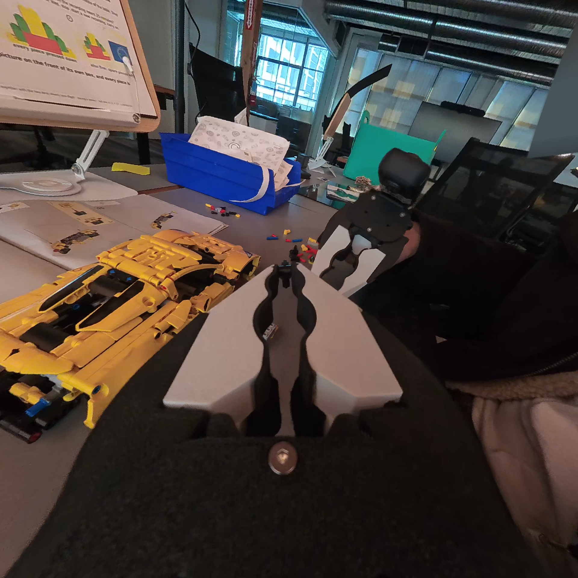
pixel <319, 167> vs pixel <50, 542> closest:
Pixel <50, 542>
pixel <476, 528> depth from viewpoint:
0.04 m
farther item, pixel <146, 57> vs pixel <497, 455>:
Pixel <146, 57>
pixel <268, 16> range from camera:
4.81 m
